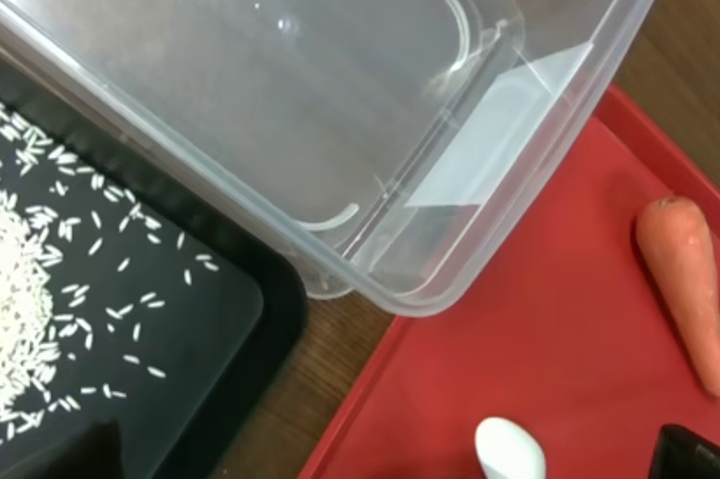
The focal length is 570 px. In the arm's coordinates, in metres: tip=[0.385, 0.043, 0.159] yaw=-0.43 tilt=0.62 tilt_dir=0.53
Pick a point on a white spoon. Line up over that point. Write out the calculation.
White spoon: at (508, 451)
Going straight down, the gripper lands at: (243, 343)
Error right in the picture ~ 0.134 m
Error up in the picture ~ -0.060 m
Picture right, in the arm's axes = (cos(yaw), sin(yaw)) = (cos(-0.43), sin(-0.43)) = (0.909, -0.417)
Picture up, in the arm's axes = (-sin(yaw), cos(yaw)) = (0.417, 0.909)
Move = error right * picture right + error up * picture up = 0.134 * (0.909, -0.417) + (-0.060) * (0.417, 0.909) = (0.097, -0.110) m
New position = tip + move = (0.385, 0.043) + (0.097, -0.110) = (0.482, -0.067) m
Distance to move = sqrt(0.097**2 + (-0.110)**2) = 0.147 m
Already lined up (within 0.02 m)? 0.147 >= 0.02, so no
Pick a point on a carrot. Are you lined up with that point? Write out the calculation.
Carrot: at (673, 232)
Going straight down, the gripper lands at: (243, 343)
Error right in the picture ~ 0.222 m
Error up in the picture ~ 0.055 m
Picture right, in the arm's axes = (cos(yaw), sin(yaw)) = (cos(-0.43), sin(-0.43)) = (0.909, -0.417)
Picture up, in the arm's axes = (-sin(yaw), cos(yaw)) = (0.417, 0.909)
Move = error right * picture right + error up * picture up = 0.222 * (0.909, -0.417) + 0.055 * (0.417, 0.909) = (0.225, -0.043) m
New position = tip + move = (0.385, 0.043) + (0.225, -0.043) = (0.610, 0.000) m
Distance to move = sqrt(0.225**2 + (-0.043)**2) = 0.229 m
Lined up (within 0.02 m)? 0.229 >= 0.02, so no
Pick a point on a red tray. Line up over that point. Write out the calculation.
Red tray: at (552, 353)
Going straight down, the gripper lands at: (243, 343)
Error right in the picture ~ 0.167 m
Error up in the picture ~ -0.012 m
Picture right, in the arm's axes = (cos(yaw), sin(yaw)) = (cos(-0.43), sin(-0.43)) = (0.909, -0.417)
Picture up, in the arm's axes = (-sin(yaw), cos(yaw)) = (0.417, 0.909)
Move = error right * picture right + error up * picture up = 0.167 * (0.909, -0.417) + (-0.012) * (0.417, 0.909) = (0.147, -0.081) m
New position = tip + move = (0.385, 0.043) + (0.147, -0.081) = (0.532, -0.038) m
Distance to move = sqrt(0.147**2 + (-0.081)**2) = 0.168 m
Already lined up (within 0.02 m)? 0.168 >= 0.02, so no
